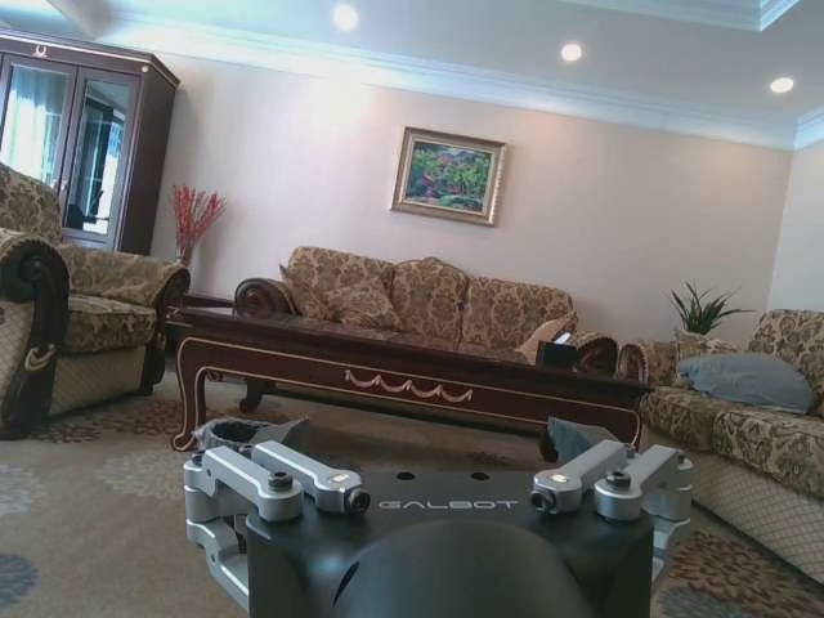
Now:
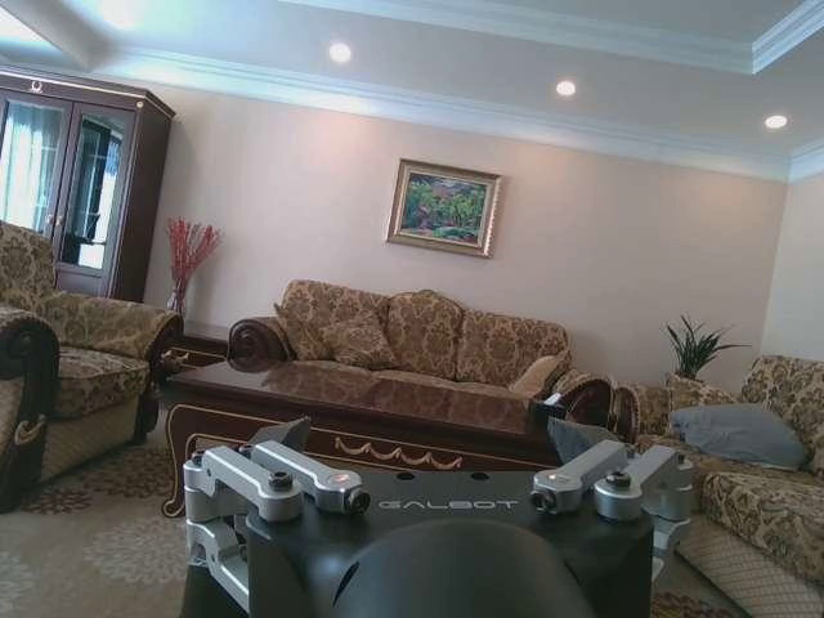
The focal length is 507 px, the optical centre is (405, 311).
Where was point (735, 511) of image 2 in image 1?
[747, 442]
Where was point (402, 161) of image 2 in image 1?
[407, 129]
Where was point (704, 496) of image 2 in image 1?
[715, 434]
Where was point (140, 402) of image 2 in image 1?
[147, 353]
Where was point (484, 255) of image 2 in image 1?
[489, 223]
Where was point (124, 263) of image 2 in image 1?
[128, 230]
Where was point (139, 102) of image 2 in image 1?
[144, 66]
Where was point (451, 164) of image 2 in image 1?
[456, 132]
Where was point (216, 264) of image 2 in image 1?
[221, 233]
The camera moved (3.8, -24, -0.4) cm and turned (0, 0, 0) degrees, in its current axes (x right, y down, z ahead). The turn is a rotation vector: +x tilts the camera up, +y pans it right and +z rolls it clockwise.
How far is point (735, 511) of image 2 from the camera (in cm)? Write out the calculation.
In image 1: (747, 442)
Lens distortion: small
With the camera's turn undone = (747, 442) rotated by (0, 0, 0) degrees = (747, 442)
Parallax in y = 442 - 511 = -69 px
Pixels from centre = 442 - 311 = 131 px
Depth = (focal length * move down - pixels from centre * move ahead) / parallax = (507 * (-24) - 131 * (-0.4)) / (-69) = (-12168 - (-52.4)) / (-69) = -12115.6 / (-69) = 175.6 cm
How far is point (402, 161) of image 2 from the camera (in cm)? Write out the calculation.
In image 1: (407, 129)
Lens distortion: small
With the camera's turn undone = (407, 129) rotated by (0, 0, 0) degrees = (407, 129)
Parallax in y = 129 - 161 = -32 px
Pixels from centre = 129 - 311 = -182 px
Depth = (focal length * move down - pixels from centre * move ahead) / parallax = (507 * (-24) - (-182) * (-0.4)) / (-32) = (-12168 - 72.8) / (-32) = -12240.8 / (-32) = 382.5 cm
